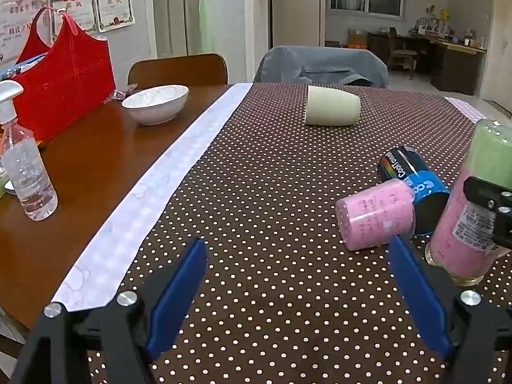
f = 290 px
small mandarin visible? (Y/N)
N.
